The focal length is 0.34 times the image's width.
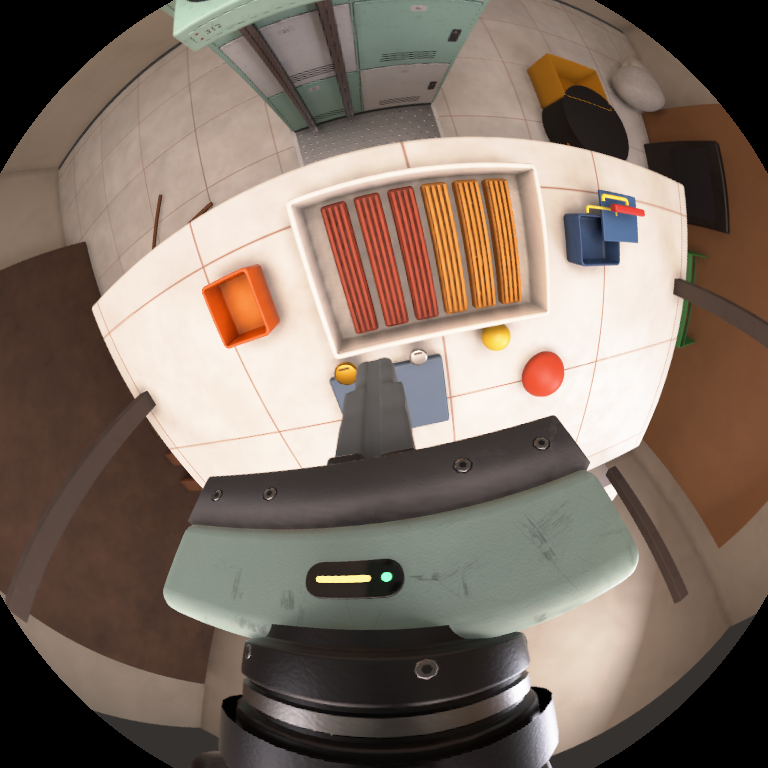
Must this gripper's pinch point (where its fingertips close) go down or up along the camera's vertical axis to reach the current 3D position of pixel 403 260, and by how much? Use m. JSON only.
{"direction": "up", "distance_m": 0.188}

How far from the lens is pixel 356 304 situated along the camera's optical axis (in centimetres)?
40.2

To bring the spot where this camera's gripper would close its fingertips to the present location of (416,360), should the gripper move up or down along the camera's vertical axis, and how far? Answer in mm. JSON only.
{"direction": "up", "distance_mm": 35}

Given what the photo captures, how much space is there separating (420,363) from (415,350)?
0.086 feet

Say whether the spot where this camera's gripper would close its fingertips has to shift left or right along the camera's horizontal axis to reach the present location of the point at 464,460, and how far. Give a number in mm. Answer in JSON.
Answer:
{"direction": "right", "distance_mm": 22}

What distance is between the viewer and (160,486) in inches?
52.52

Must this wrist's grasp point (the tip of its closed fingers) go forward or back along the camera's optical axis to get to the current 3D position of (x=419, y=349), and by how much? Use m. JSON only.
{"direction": "forward", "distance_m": 0.292}

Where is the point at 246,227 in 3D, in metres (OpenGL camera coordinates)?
(-0.236, 0.268, -0.354)

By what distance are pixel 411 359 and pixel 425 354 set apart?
1.01 inches

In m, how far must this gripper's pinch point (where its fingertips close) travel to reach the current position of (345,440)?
0.065

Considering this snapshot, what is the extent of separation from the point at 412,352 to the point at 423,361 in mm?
26

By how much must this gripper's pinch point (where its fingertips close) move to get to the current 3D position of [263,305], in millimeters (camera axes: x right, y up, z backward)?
(-192, 122, -232)

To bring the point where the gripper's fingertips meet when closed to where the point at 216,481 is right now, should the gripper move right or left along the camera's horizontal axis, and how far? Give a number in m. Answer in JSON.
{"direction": "left", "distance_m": 0.051}

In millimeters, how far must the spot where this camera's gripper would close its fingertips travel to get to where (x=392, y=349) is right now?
340

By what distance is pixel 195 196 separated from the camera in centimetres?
83.8

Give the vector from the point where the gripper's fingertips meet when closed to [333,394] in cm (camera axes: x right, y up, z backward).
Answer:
(-10.0, -2.7, -38.2)

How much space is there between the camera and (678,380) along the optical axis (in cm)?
106.8

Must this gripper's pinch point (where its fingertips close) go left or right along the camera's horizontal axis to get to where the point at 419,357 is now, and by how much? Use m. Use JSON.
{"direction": "right", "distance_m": 0.065}

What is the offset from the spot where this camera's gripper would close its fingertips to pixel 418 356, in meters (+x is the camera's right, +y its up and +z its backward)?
(0.063, 0.042, -0.297)

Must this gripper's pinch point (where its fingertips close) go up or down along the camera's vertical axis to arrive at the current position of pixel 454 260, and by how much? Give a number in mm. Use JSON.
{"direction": "up", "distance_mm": 186}
